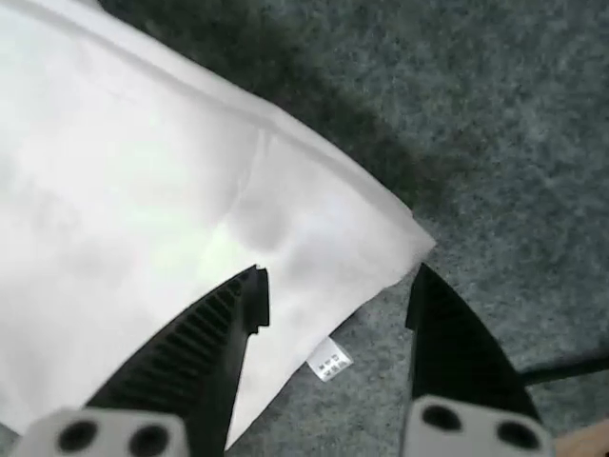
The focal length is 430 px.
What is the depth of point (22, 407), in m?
0.203
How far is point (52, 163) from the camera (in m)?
0.150
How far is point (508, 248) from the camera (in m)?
0.135
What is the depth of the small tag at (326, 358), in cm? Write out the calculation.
True size ≈ 1.3 cm
Opposite edges: (316, 348), (339, 371)
Apparent size = √((339 − 316)² + (371 − 348)²) = 33 px
Depth = focal length × true size ÷ apparent size = 430 × 1.3 ÷ 33 = 16.9 cm
